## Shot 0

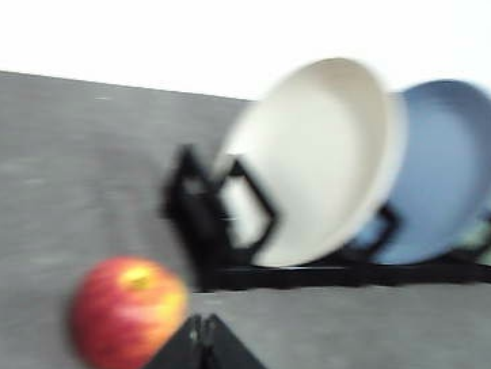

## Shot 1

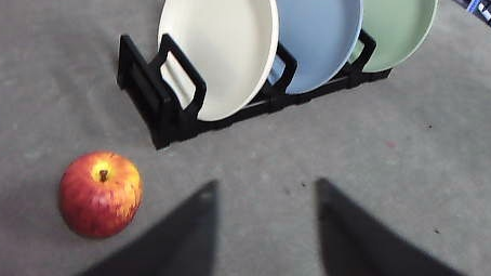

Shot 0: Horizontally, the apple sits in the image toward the left.
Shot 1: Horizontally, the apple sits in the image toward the left.
